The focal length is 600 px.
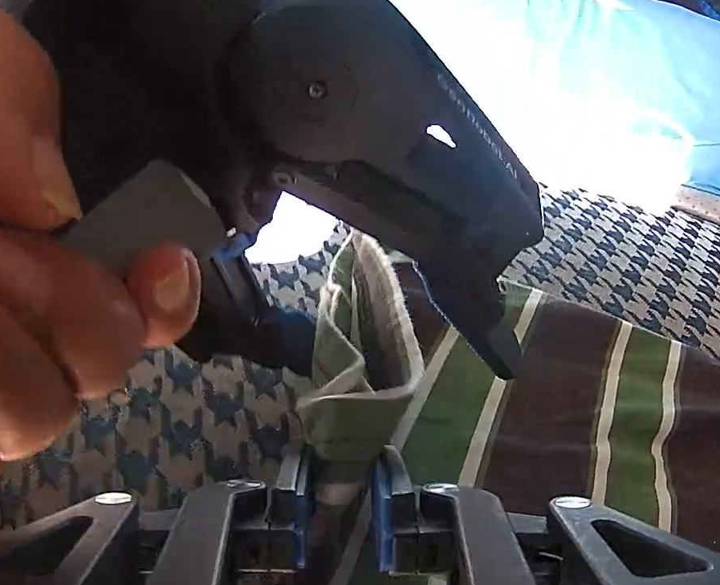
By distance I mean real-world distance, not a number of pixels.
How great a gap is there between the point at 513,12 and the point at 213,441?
502mm

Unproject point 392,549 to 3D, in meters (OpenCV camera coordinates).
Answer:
(0.006, 0.043, 0.095)

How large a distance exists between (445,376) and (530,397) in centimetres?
3.6

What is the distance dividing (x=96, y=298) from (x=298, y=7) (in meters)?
0.071

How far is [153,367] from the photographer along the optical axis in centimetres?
22.2

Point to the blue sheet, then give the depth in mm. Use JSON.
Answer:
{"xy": [619, 82], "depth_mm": 485}

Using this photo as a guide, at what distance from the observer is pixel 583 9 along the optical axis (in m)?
0.491

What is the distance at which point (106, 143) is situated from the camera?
11.1 cm

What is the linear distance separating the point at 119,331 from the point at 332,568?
103 mm

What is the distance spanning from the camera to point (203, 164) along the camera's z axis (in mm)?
129

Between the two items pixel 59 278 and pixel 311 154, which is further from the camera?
pixel 311 154

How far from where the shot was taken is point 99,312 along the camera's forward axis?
9.0cm

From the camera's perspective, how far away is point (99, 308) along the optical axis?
0.090 m

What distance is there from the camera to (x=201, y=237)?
0.410 feet

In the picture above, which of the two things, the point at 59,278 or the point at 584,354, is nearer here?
the point at 59,278

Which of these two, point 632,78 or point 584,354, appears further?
point 632,78

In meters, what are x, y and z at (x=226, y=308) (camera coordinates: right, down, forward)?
(-0.038, 0.004, 0.169)

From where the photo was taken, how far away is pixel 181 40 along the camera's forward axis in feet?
0.375
